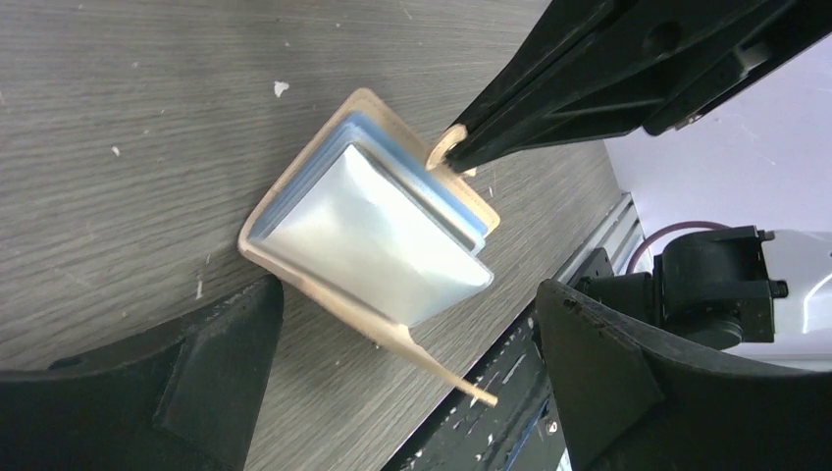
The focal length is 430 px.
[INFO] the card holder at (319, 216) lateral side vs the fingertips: left
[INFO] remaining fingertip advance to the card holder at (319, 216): 3.3 cm
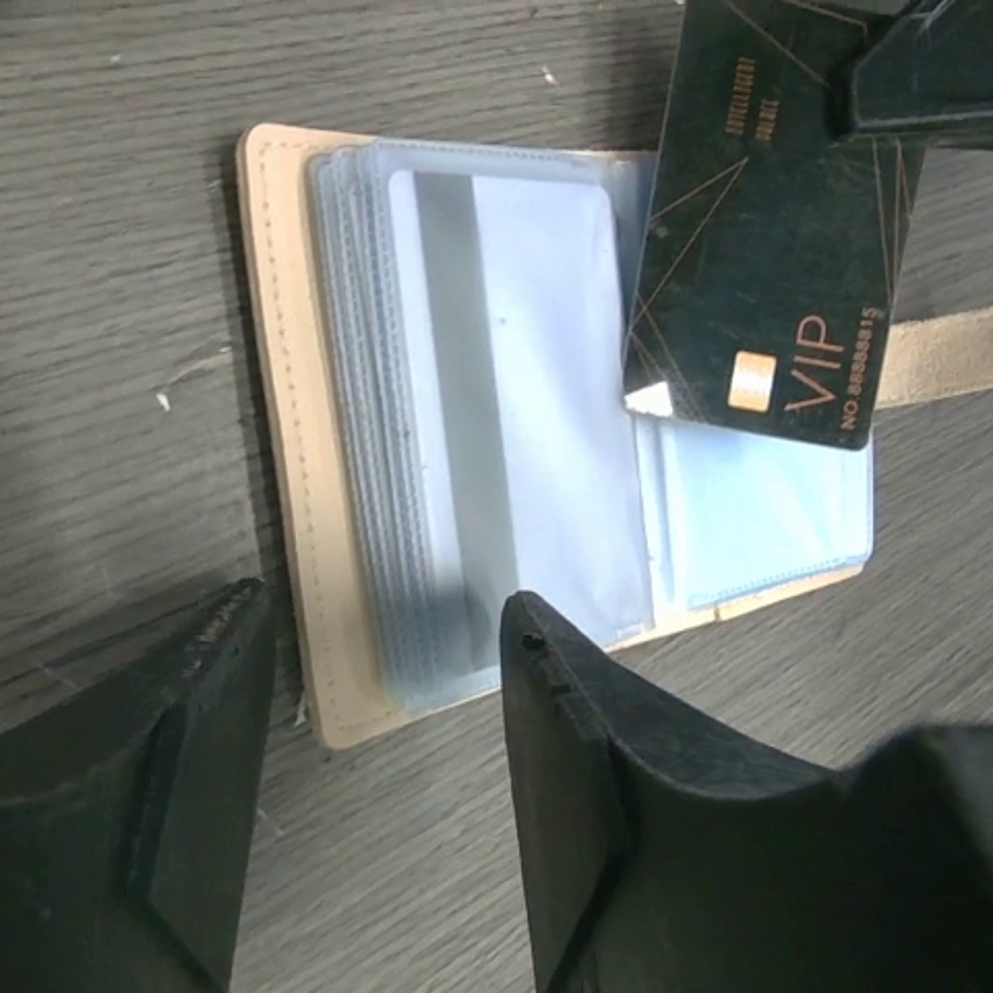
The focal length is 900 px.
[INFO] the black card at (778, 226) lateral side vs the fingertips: right
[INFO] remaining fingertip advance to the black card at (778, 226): 7.1 cm
